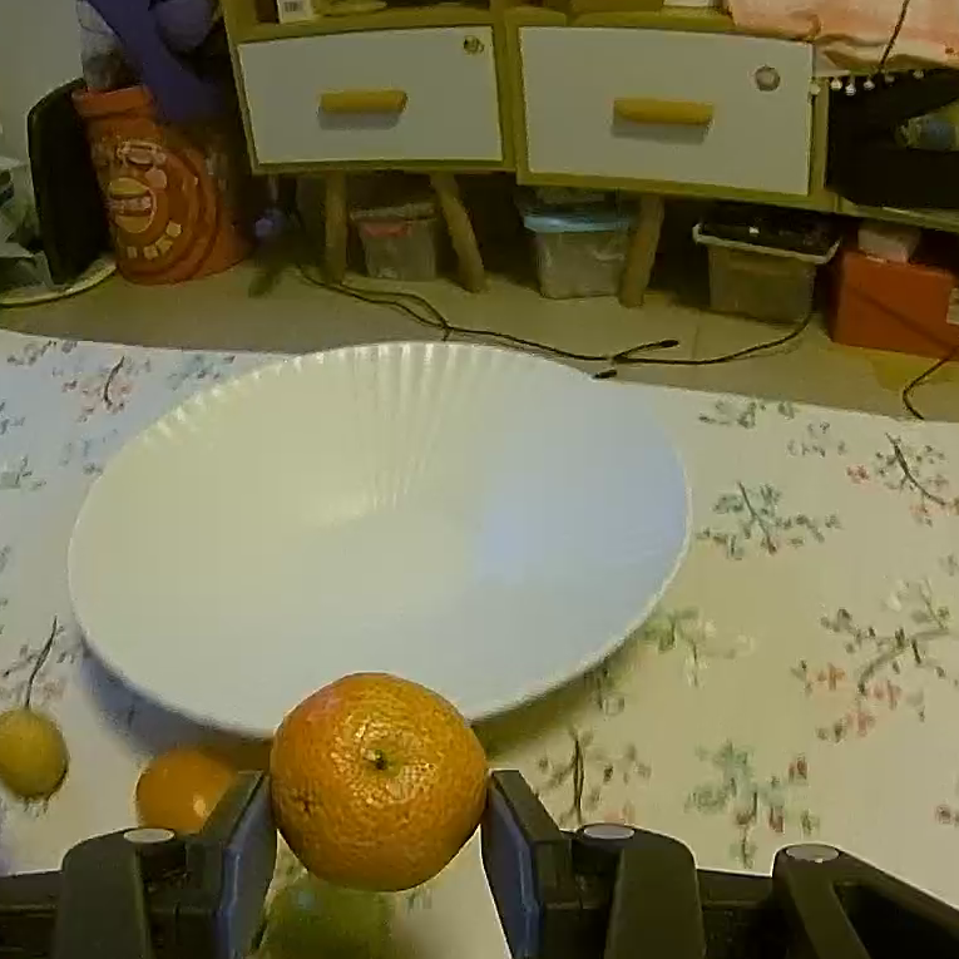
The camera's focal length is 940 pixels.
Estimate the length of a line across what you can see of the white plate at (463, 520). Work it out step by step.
Actual span ≈ 20.8 cm
Opposite edges: (69, 559), (689, 511)
Span in the image = √((689 - 69)² + (559 - 511)²) = 622 px
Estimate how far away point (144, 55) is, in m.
1.22
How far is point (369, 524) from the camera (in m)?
0.36
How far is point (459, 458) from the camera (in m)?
0.36
